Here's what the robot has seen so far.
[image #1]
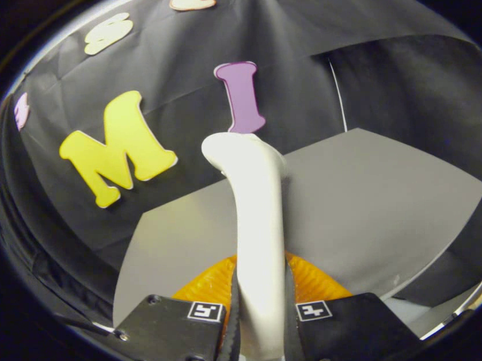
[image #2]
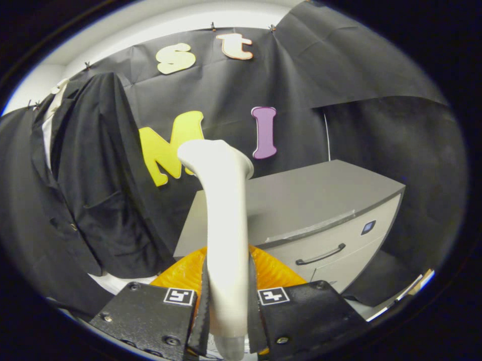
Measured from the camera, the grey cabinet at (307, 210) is 28 cm away.
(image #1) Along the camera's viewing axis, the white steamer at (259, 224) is 12 cm out.
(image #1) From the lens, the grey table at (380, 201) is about 16 cm away.
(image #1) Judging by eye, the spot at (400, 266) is 9 cm from the camera.
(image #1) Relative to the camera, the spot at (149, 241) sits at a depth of 26 cm.
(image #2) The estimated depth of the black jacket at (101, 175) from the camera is 23 cm.
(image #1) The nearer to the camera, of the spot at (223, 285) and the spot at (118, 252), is the spot at (223, 285).
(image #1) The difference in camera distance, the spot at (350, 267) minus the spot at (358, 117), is -36 cm.
